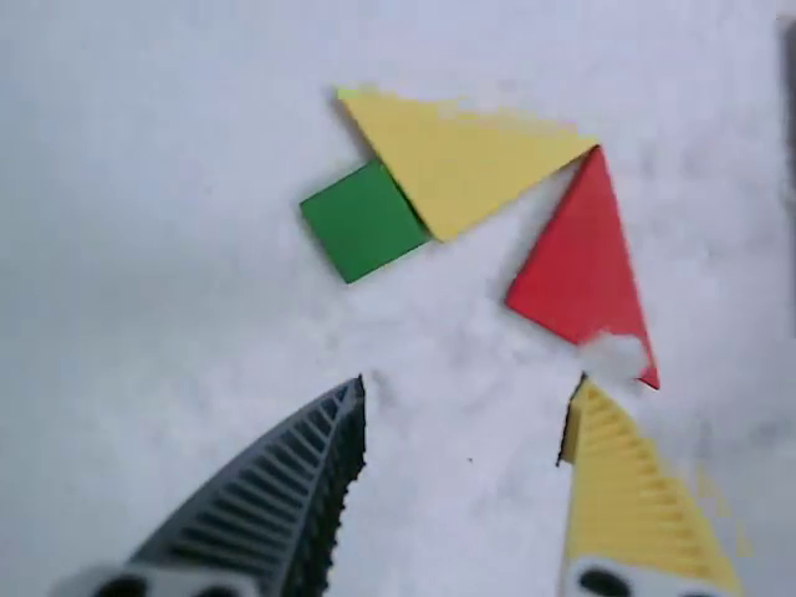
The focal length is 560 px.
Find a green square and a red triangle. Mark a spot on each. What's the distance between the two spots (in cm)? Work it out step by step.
Green square: pixel (363, 220), depth ~ 20.6 cm
Red triangle: pixel (578, 266), depth ~ 20.7 cm
Gap in the image plane ~ 8.1 cm
Depth gap = 20.7 - 20.6 = 0.1 cm
Straight-line distance = sqrt(gap in the image plane**2 + depth gap**2) = sqrt(8.1**2 + 0.1**2) = 8.1 cm
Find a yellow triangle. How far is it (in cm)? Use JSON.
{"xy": [460, 163], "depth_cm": 20.2}
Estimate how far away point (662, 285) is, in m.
0.21
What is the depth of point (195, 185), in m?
0.21
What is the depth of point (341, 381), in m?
0.23
